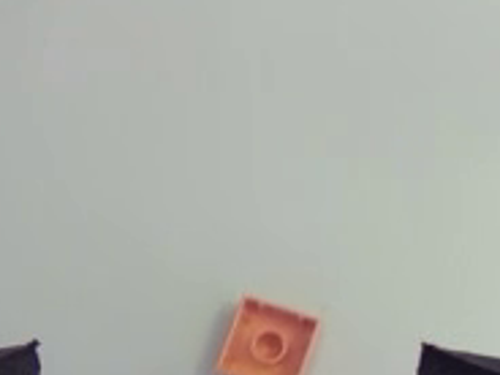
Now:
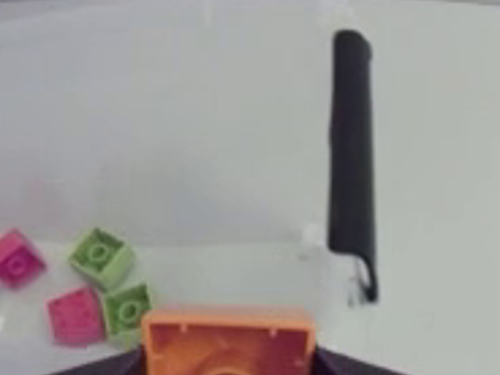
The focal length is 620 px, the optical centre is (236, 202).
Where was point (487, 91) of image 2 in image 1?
out of view
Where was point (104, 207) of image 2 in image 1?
out of view
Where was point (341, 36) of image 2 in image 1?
out of view
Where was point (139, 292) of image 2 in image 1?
out of view
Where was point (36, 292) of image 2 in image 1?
out of view
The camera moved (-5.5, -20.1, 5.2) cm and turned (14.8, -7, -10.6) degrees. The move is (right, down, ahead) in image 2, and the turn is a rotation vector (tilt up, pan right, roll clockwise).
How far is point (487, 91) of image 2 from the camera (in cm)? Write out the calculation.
Same point in image 1: out of view, so can't triangulate
Depth by eye ~ 44.7 cm
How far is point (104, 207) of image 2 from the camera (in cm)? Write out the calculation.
Same point in image 1: out of view, so can't triangulate
Depth by eye ~ 40.2 cm
